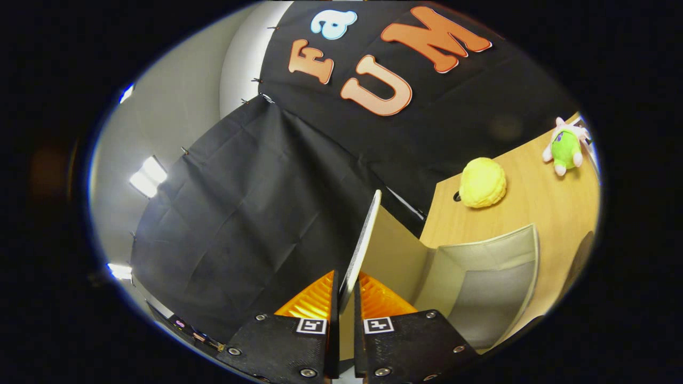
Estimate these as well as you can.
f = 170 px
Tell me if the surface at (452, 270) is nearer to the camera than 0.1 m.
No.
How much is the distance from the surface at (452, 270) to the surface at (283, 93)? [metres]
About 1.294 m.
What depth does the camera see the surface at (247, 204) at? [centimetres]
About 79.6 cm.
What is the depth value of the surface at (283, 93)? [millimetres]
About 895 mm.
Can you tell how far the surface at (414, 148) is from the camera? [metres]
About 0.767 m.
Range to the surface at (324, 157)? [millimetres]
About 938 mm.
